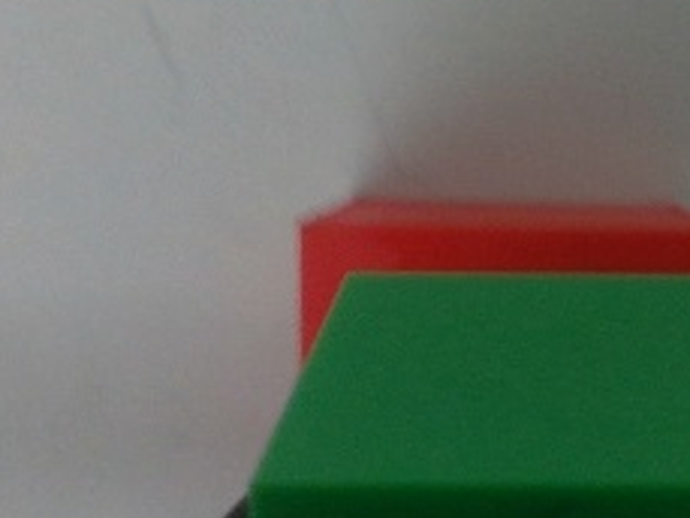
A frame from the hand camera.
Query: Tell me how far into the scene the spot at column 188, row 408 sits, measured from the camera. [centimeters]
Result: The camera is 20.5 centimeters from the spot at column 188, row 408.
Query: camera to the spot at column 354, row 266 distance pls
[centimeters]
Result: Around 18.4 centimeters.
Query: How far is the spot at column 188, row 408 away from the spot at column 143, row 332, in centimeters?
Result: The distance is about 1.3 centimeters.
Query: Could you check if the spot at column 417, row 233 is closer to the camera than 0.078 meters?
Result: no
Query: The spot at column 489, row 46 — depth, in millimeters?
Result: Its depth is about 197 millimeters.
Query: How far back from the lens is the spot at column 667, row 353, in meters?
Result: Depth: 0.124 meters.
